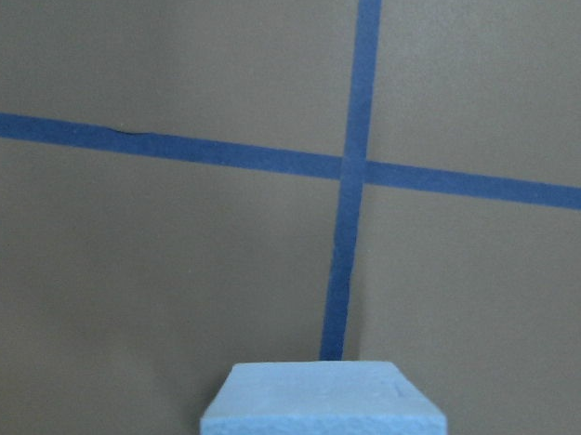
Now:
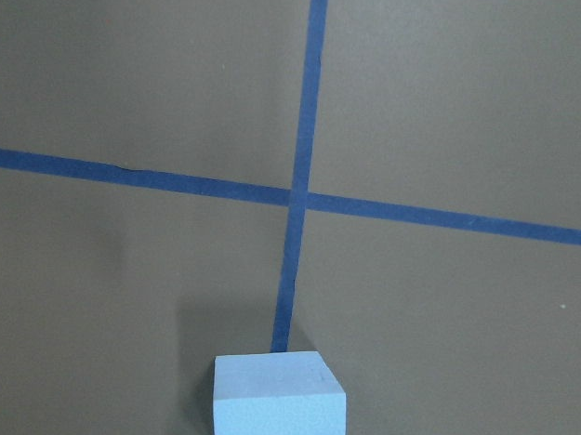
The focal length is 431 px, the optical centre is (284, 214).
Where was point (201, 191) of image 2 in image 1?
[222, 160]
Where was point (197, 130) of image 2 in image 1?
[216, 78]
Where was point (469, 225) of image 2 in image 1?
out of view
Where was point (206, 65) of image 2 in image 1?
out of view
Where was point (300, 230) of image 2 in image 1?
[357, 212]
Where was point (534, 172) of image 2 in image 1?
out of view
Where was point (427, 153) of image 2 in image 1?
[530, 105]
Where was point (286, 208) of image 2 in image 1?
[337, 182]
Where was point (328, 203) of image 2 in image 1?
[394, 175]
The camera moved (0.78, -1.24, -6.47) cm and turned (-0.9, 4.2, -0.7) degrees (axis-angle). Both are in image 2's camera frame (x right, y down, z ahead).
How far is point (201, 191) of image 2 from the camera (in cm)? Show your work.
In image 1: (222, 160)
Lens distortion: small
With the camera's turn undone = (222, 160) rotated by (0.9, -4.2, 0.7) degrees = (190, 151)
Parallax in y = 151 - 191 = -40 px
Pixels from centre = 151 - 214 = -63 px
Depth = (focal length * move down - pixels from centre * move ahead) / parallax = (431 * (-1.24) - (-63) * (-6.47)) / (-40) = (-534.44 - 407.61) / (-40) = -942.05 / (-40) = 23.6 cm
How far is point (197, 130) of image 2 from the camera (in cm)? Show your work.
In image 1: (216, 78)
Lens distortion: small
With the camera's turn undone = (216, 78) rotated by (0.9, -4.2, 0.7) degrees = (184, 67)
Parallax in y = 67 - 130 = -63 px
Pixels from centre = 67 - 214 = -147 px
Depth = (focal length * move down - pixels from centre * move ahead) / parallax = (431 * (-1.24) - (-147) * (-6.47)) / (-63) = (-534.44 - 951.09) / (-63) = -1485.53 / (-63) = 23.6 cm
